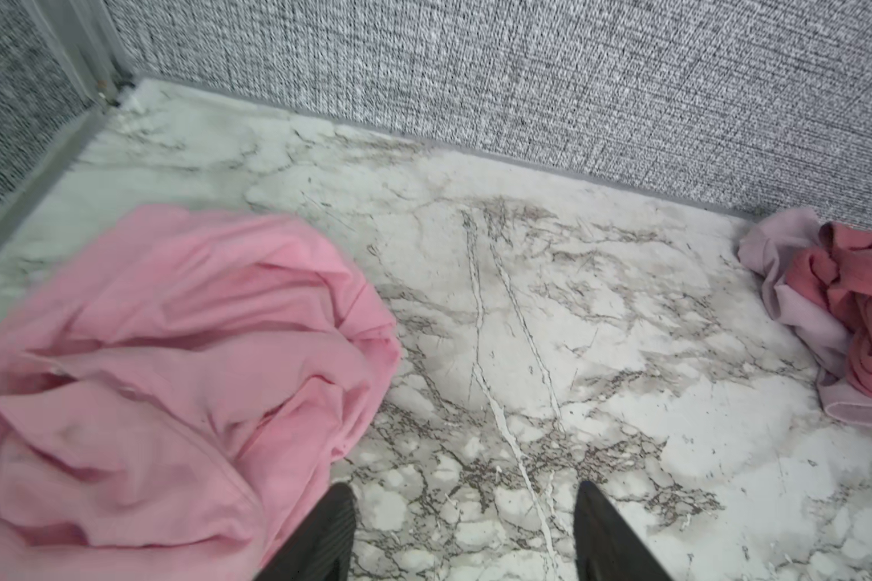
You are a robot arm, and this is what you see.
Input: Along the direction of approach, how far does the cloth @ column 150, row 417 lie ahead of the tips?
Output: About 7.3 centimetres.
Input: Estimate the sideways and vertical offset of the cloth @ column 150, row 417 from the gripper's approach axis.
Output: 14.2 centimetres to the left; 4.2 centimetres down.
